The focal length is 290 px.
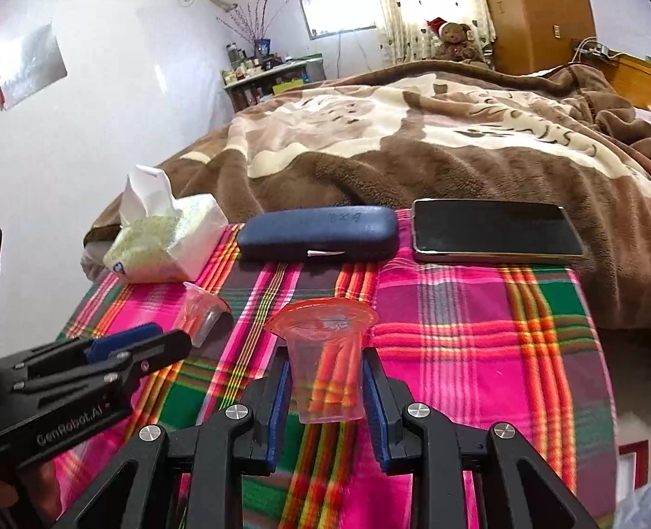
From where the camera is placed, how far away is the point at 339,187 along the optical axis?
40.7 centimetres

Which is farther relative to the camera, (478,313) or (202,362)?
(202,362)

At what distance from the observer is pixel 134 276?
277mm

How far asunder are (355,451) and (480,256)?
162 mm

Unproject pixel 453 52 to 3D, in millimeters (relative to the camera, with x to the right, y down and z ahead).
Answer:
(981, -1658, 1635)

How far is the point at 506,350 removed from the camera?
146 millimetres

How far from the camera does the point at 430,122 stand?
655 mm

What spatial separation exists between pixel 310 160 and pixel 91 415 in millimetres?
448

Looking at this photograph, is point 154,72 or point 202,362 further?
point 154,72

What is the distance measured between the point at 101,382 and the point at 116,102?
169.1cm

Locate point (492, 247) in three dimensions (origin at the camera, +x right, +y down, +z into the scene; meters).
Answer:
(0.131, -0.016, 0.202)

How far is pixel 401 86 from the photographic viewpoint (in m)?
1.05

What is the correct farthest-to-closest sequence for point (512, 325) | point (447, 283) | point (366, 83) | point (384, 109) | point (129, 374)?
point (366, 83)
point (384, 109)
point (447, 283)
point (512, 325)
point (129, 374)

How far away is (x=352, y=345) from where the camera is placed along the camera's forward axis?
10.3cm

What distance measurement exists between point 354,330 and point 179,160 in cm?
68.7

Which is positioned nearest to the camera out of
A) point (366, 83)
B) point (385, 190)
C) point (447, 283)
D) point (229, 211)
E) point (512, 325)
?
point (512, 325)

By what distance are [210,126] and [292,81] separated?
2.344ft

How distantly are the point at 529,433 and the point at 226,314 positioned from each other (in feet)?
0.76

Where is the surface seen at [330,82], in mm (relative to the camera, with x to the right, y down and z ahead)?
(29, -987, 1341)

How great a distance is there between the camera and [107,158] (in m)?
1.08

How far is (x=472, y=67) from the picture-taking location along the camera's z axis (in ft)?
3.17

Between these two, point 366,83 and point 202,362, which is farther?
point 366,83

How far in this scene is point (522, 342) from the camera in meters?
0.15
